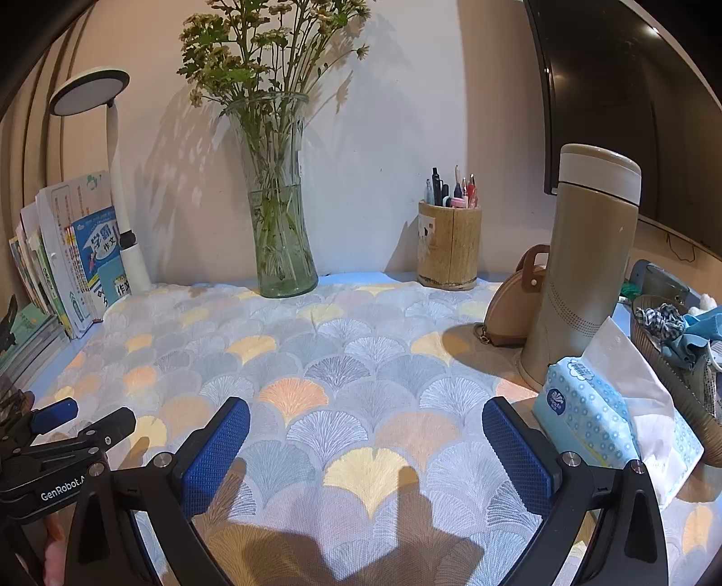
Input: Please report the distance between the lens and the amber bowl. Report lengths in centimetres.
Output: I can't answer that: there isn't an amber bowl in the photo.
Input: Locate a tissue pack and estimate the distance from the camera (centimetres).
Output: (587,406), 12.2 centimeters
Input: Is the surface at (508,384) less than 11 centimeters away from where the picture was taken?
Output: no
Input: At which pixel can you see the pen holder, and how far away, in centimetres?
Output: (448,250), 35.6 centimeters
